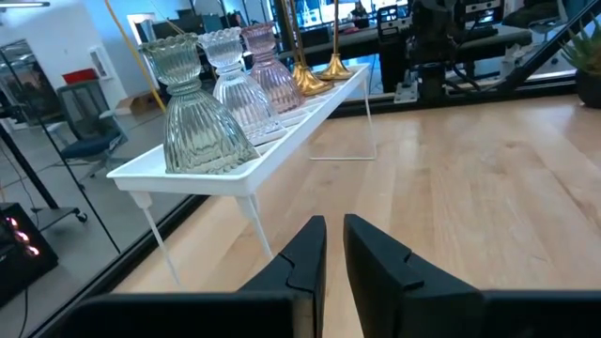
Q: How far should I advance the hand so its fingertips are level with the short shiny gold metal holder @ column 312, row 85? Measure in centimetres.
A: 28.9
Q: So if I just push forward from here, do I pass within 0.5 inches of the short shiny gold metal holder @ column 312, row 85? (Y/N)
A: N
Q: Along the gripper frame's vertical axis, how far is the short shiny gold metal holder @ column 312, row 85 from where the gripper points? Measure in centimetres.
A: up: 2.8
